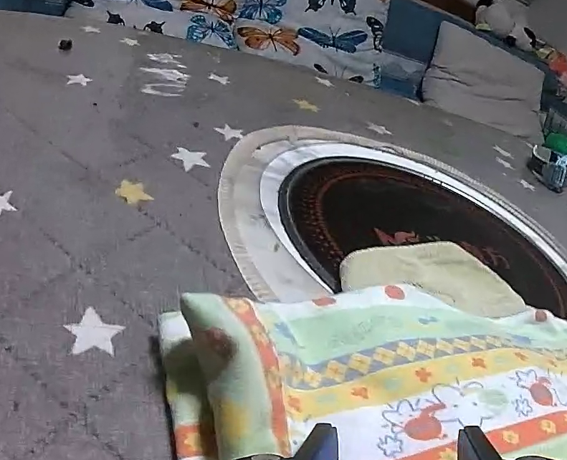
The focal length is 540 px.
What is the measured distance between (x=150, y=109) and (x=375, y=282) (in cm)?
22.1

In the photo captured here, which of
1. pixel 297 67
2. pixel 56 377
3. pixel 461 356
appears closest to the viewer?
pixel 56 377

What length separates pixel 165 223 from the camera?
0.274 m

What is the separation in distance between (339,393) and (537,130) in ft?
7.670

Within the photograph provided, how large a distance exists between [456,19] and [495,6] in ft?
0.802

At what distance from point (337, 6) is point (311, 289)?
188.1 cm

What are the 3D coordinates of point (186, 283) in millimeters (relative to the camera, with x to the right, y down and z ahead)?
(-45, 23, 240)

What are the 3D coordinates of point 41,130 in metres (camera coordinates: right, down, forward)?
(-0.158, -0.067, 0.315)

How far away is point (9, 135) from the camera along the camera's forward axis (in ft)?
0.982

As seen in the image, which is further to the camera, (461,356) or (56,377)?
(461,356)

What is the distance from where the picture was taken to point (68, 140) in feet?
1.031

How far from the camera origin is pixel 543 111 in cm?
237.3

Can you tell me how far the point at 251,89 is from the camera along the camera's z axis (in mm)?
491

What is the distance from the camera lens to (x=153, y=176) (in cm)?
30.8

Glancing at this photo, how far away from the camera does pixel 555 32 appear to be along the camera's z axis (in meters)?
2.665

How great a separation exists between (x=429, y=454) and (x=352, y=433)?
0.093 feet

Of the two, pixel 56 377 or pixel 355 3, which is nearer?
pixel 56 377

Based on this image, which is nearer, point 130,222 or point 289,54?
point 130,222

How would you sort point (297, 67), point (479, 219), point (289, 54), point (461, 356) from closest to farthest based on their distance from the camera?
1. point (461, 356)
2. point (479, 219)
3. point (297, 67)
4. point (289, 54)

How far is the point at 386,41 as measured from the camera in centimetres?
211.0

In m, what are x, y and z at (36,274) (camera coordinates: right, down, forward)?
(-0.109, 0.015, 0.214)

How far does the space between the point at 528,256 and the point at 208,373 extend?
1.070 ft

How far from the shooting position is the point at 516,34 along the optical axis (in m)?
2.275
